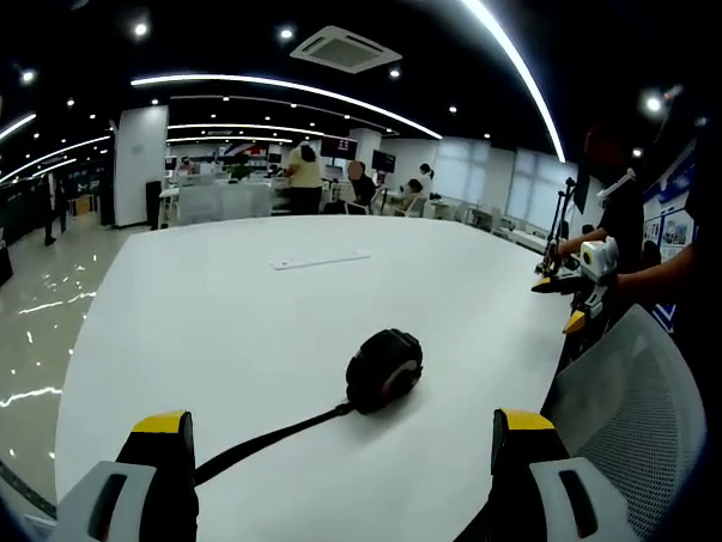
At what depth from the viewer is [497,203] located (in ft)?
17.875

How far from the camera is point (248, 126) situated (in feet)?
18.539

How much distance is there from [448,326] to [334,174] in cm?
393.3

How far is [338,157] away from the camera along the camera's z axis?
388.7 cm

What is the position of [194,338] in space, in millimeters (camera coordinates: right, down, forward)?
(-240, 92, 300)

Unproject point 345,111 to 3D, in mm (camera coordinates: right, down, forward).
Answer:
(-372, -4077, 5562)

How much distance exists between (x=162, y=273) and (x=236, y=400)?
16.66 inches

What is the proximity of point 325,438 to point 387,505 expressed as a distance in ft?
0.301

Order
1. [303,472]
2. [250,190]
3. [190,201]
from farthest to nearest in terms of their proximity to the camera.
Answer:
[250,190] → [190,201] → [303,472]

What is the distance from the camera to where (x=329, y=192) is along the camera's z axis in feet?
11.754

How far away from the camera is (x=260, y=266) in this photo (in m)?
0.572

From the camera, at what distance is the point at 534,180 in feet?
15.239

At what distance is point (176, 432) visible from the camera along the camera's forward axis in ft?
0.186

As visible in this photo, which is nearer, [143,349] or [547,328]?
[143,349]

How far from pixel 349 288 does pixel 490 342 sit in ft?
0.982

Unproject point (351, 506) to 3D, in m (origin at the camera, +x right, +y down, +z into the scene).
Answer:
(-0.007, 0.193, 0.141)

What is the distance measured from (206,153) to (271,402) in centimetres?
753.8

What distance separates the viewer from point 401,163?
23.359 feet

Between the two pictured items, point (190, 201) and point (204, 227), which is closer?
point (204, 227)

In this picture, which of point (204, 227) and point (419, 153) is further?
point (419, 153)

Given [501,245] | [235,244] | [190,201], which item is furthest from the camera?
[501,245]

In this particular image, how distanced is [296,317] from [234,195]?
932 millimetres

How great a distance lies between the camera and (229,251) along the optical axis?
0.637 metres
